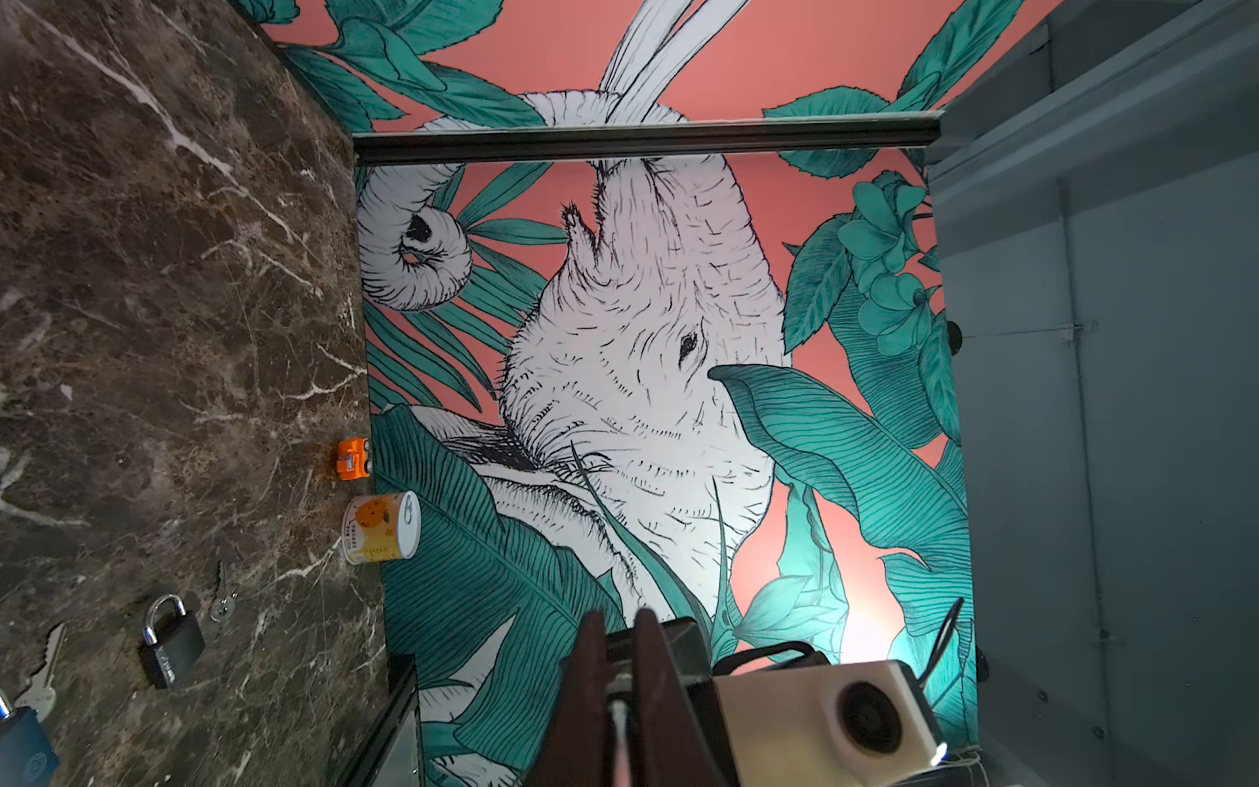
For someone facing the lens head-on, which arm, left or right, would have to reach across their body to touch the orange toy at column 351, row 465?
Left

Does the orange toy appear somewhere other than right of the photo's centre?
Yes

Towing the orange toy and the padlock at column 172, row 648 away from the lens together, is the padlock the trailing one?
Yes

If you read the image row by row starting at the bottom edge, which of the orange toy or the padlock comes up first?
The padlock

